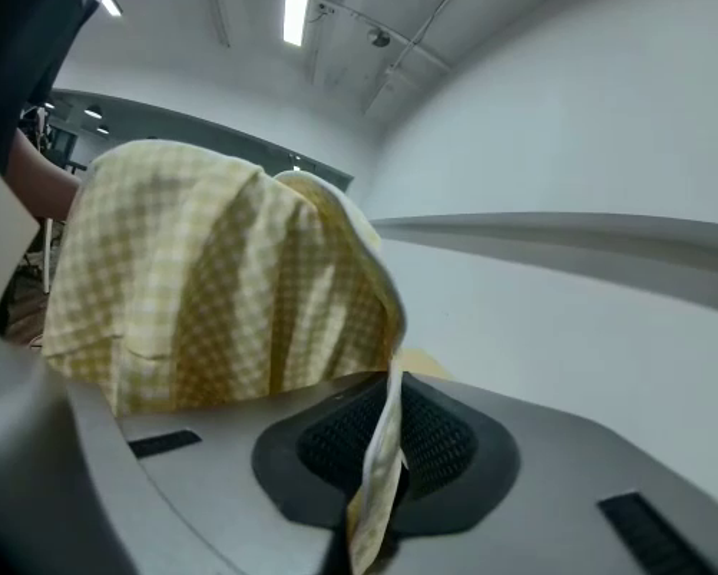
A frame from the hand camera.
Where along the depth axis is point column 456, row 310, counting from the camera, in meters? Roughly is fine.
1.04
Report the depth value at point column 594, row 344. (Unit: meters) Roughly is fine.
0.41
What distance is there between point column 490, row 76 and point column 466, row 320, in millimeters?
1509
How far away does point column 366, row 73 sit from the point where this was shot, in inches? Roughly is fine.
80
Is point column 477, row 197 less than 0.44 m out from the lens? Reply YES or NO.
NO.
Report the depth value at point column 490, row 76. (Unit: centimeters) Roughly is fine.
81
